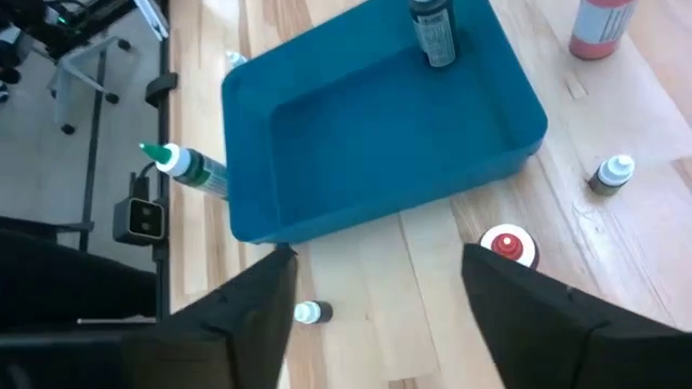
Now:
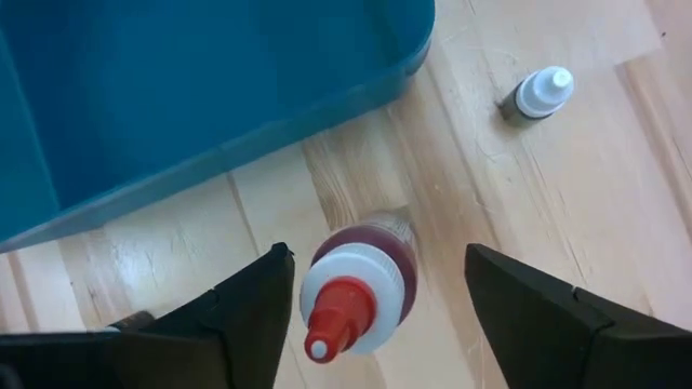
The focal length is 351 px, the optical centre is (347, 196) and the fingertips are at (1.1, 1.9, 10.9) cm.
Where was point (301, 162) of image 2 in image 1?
[448, 210]
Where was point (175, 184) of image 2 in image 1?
[360, 217]
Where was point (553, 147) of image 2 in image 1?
[629, 208]
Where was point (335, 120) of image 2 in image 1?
[472, 184]
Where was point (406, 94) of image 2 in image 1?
[521, 171]
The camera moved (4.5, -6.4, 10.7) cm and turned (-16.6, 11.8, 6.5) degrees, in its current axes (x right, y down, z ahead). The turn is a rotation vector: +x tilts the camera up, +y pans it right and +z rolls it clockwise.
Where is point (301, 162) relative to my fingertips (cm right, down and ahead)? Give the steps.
Same point in image 1: (448, 210)
Lens distortion: small
Without the rotation = (448, 210) rotated by (16.6, -11.8, -6.5) degrees = (370, 100)
Parallax in x = 370 − 301 = 69 px
Pixels from centre = 370 − 347 = 23 px
Depth = (focal length × move right − pixels from centre × move ahead) / parallax = (351 × 4.5 − 23 × 10.7) / 69 = (1579.5 − 246.1) / 69 = 1333.4 / 69 = 19.3 cm
Right of the camera = (x − centre x) × depth / focal length = (301 − 347) × 19.3 / 351 = -2.5 cm
Down from the camera = (y − centre y) × depth / focal length = (162 − 196) × 19.3 / 351 = -1.9 cm
Offset = (right, down, depth) − fingertips = (-2.5, -1.9, 19.3) − (1.1, 1.9, 10.9) = (-3.6, -3.8, 8.4) cm
Between the fingers? no
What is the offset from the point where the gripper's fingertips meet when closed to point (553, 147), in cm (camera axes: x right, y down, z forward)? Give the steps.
Same point in image 1: (629, 208)
Lens distortion: small
Without the rotation = (629, 208) rotated by (16.6, -11.8, -6.5) degrees = (528, 83)
Parallax in y = 83 − 147 = -64 px
Pixels from centre = 83 − 196 = -113 px
Depth = (focal length × move down − pixels from centre × move ahead) / parallax = (351 × (-6.4) − (-113) × 10.7) / (-64) = (-2246.4 − (-1209.1)) / (-64) = -1037.3 / (-64) = 16.2 cm
Right of the camera = (x − centre x) × depth / focal length = (553 − 347) × 16.2 / 351 = 9.5 cm
Down from the camera = (y − centre y) × depth / focal length = (147 − 196) × 16.2 / 351 = -2.3 cm
Offset = (right, down, depth) − fingertips = (9.5, -2.3, 16.2) − (1.1, 1.9, 10.9) = (8.4, -4.2, 5.3) cm
Between the fingers? no
